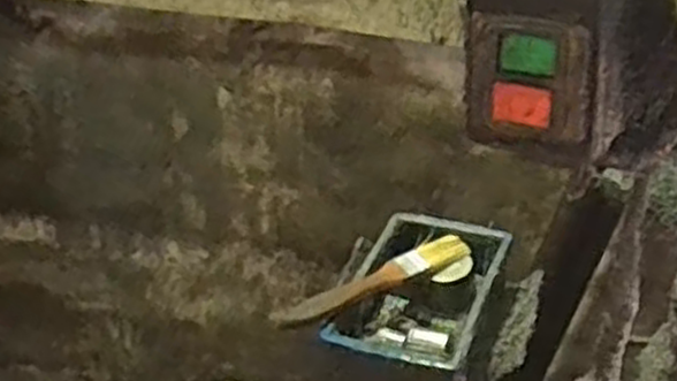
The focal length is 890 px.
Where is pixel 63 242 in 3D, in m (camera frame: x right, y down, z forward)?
(-0.529, 0.102, 1.809)

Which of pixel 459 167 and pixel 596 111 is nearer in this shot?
pixel 596 111

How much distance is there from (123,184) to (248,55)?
40.7cm

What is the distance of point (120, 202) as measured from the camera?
1.708m

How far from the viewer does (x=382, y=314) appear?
2.215 ft

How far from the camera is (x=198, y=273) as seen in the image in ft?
5.797

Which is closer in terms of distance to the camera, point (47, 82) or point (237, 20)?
point (237, 20)

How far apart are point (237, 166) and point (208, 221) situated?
0.180m

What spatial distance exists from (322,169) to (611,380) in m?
0.957

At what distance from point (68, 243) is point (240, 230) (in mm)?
405

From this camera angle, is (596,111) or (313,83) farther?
(313,83)

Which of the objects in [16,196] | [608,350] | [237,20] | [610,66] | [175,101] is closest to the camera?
[610,66]

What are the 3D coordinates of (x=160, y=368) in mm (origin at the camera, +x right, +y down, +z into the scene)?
(-371, 378, 1932)

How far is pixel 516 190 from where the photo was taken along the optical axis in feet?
4.754

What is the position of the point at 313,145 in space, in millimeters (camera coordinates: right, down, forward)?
(-38, -73, 1468)

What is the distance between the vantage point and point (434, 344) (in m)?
0.637

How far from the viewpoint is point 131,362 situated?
1.930 m

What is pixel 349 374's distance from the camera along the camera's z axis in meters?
1.886

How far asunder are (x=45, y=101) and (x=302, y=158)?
1.537ft

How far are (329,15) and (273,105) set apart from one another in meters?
0.215

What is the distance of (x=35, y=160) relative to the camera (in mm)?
1695

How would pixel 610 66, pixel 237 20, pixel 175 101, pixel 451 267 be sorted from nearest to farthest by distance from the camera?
1. pixel 610 66
2. pixel 451 267
3. pixel 237 20
4. pixel 175 101

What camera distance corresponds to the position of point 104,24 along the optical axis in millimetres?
1498
